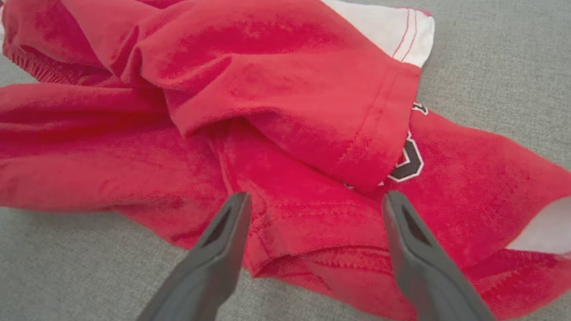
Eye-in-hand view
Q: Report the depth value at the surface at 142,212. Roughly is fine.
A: 6 inches.
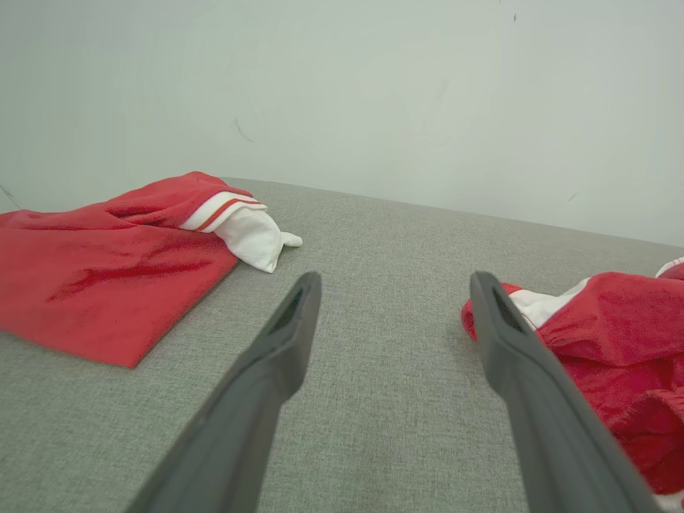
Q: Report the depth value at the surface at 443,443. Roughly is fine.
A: 7 inches.
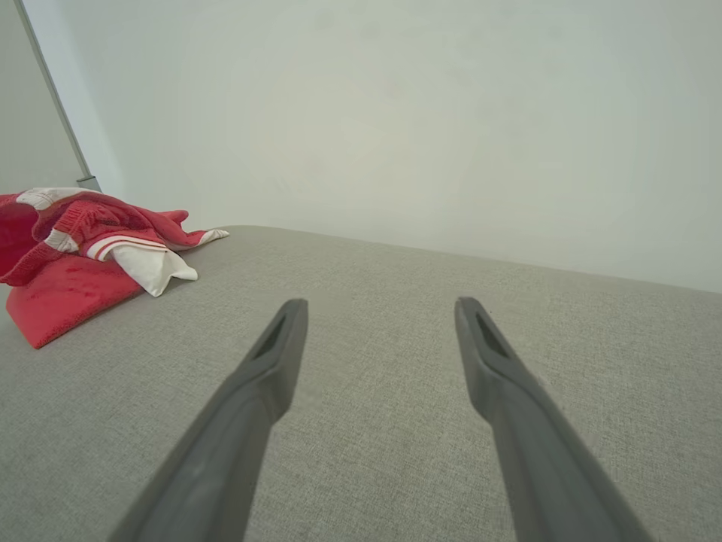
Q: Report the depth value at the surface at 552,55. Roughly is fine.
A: 16 inches.
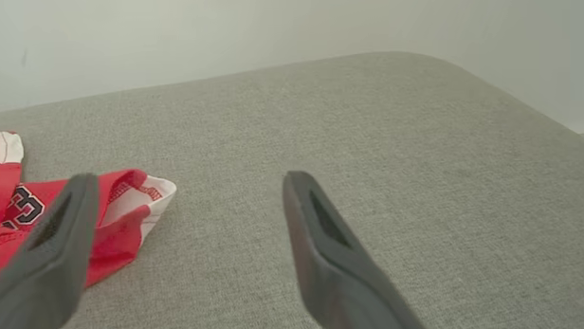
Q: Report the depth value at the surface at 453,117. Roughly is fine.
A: 14 inches.
